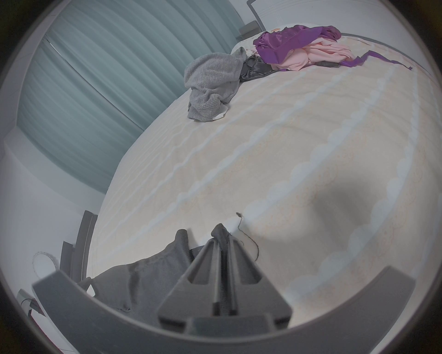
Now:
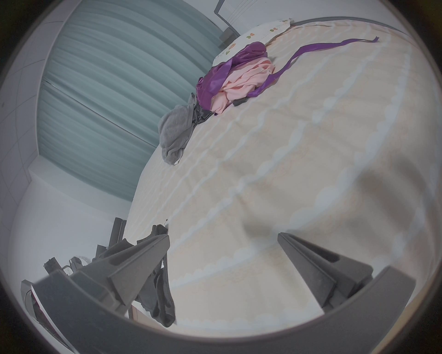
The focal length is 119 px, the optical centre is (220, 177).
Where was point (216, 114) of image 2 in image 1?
[288, 70]
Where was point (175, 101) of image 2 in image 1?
[177, 81]
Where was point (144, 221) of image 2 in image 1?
[132, 219]
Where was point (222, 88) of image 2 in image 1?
[309, 45]
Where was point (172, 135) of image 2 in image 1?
[215, 79]
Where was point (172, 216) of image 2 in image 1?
[269, 200]
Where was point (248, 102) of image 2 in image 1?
[344, 68]
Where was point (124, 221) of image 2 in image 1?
[95, 216]
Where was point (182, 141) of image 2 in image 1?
[226, 93]
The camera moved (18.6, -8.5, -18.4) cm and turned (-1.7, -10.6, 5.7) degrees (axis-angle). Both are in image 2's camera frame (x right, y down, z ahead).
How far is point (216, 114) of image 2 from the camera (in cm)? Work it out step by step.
Same point in image 1: (288, 70)
Lens distortion: too large to triangulate
Estimated depth ≈ 34.7 cm
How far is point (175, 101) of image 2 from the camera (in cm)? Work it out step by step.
Same point in image 1: (177, 81)
Lens distortion: too large to triangulate
Estimated depth ≈ 126.4 cm
